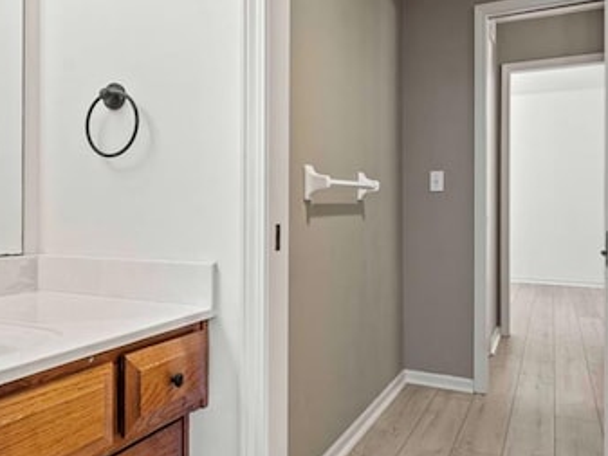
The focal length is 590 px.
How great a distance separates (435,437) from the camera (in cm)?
274

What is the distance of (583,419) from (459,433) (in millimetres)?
624

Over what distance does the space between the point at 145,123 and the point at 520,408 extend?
2515 mm

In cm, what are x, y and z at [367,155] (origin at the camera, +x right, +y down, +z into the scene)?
(28, -34, 283)

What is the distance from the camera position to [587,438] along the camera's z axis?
2.76 m

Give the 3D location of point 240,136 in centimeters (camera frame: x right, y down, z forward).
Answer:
(-14, -21, 130)

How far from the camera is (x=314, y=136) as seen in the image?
86.0 inches

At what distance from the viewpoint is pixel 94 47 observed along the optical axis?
144 centimetres

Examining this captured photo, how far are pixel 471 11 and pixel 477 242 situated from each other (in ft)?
4.08

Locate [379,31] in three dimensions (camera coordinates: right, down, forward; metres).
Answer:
(0.37, -0.99, 3.00)

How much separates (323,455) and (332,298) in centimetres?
57

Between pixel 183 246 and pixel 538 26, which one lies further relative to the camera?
pixel 538 26

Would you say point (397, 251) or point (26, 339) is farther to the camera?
point (397, 251)

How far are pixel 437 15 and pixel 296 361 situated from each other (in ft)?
7.34

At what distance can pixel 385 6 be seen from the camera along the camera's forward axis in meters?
3.09

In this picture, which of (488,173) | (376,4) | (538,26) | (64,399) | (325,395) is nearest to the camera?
(64,399)

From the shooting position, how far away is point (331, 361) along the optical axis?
239 cm

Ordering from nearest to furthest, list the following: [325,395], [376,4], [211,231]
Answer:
[211,231]
[325,395]
[376,4]

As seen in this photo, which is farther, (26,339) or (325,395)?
(325,395)

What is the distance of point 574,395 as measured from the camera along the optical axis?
3.35 meters

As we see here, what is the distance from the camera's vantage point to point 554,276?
777 cm

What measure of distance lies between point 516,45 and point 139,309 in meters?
3.83

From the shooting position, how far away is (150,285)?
1.37 meters
